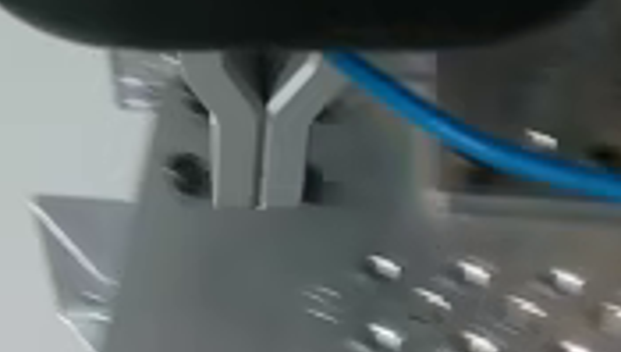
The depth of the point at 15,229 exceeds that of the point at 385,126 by 84 cm.
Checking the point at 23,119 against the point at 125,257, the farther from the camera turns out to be the point at 23,119.
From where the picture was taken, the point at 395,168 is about 28 cm away.
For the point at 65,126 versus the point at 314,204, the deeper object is the point at 65,126.
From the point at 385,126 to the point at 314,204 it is 3 cm.
